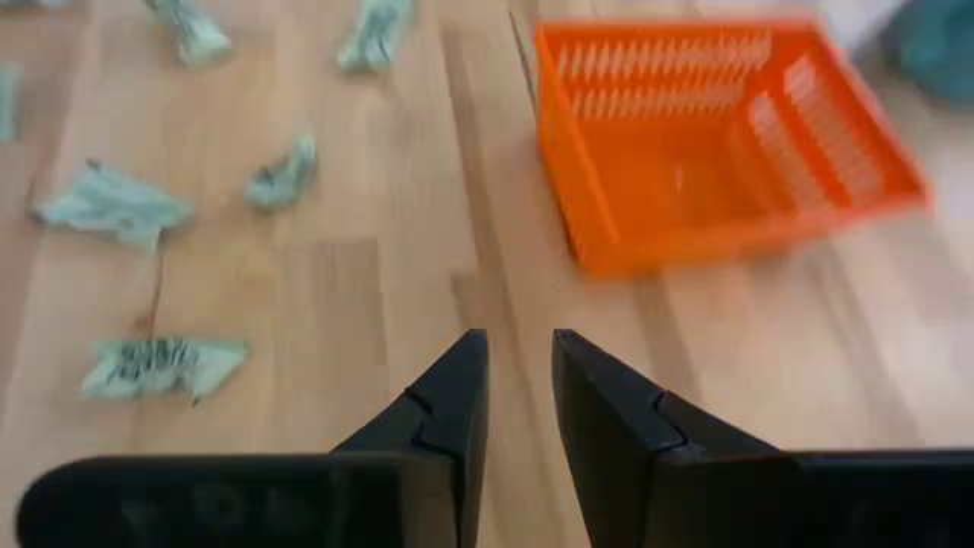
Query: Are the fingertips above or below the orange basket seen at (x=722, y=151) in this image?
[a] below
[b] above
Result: [a] below
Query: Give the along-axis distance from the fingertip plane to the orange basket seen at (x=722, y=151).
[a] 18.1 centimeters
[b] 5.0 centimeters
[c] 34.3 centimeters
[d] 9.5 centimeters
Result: [a] 18.1 centimeters
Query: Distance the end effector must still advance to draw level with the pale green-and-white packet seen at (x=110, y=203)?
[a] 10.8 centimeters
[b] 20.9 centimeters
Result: [a] 10.8 centimeters
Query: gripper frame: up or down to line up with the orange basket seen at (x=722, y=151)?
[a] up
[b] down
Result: [a] up
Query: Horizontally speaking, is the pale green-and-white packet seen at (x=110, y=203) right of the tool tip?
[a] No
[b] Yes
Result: [a] No
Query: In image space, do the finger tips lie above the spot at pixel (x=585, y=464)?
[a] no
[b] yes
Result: [b] yes
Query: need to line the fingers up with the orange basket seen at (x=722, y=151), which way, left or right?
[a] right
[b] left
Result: [a] right
